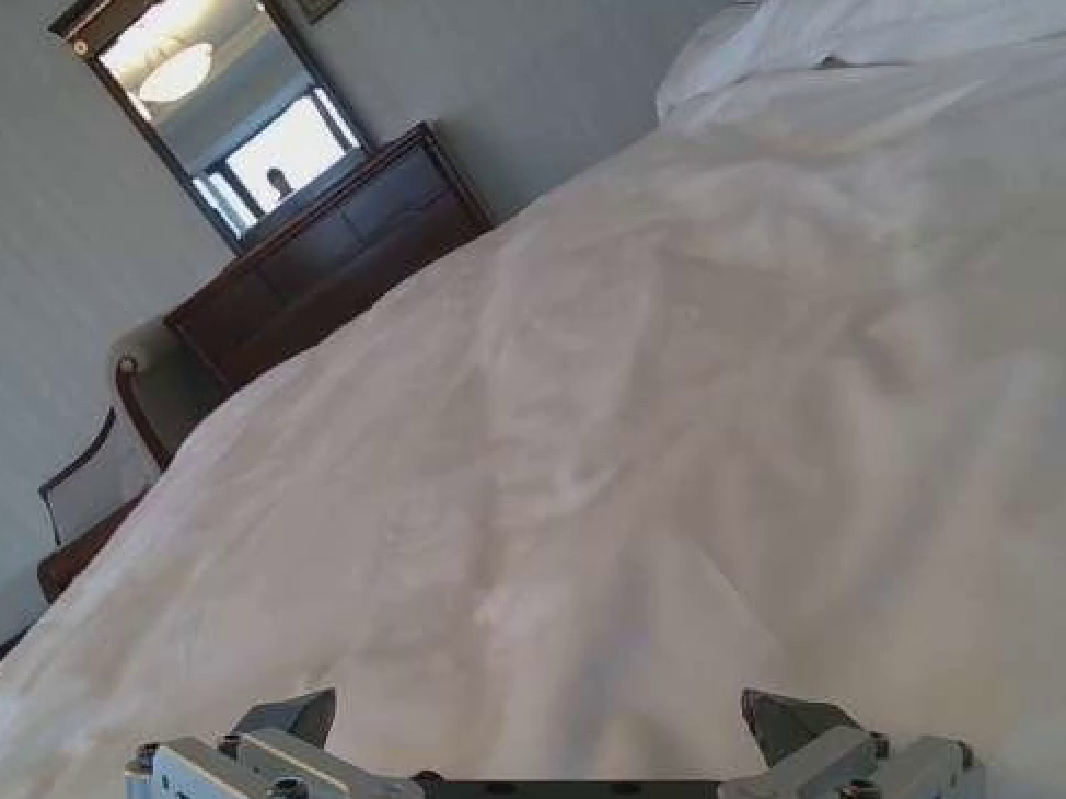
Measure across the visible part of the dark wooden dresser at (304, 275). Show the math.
Actual span: about 113.9 cm
Edge pixels: (194, 350), (457, 173)
Apparent span = sqrt((457 - 194)^2 + (350 - 173)^2) = 317 px
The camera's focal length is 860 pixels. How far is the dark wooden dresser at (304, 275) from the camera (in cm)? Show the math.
Distance from the camera = focal length * actual span / apparent span = 860 * 113.9 / 317 = 309.0 cm
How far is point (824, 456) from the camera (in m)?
0.272
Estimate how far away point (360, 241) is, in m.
2.961
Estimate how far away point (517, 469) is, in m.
0.468
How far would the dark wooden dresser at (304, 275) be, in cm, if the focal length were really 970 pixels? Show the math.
Distance from the camera = focal length * actual span / apparent span = 970 * 113.9 / 317 = 348.5 cm
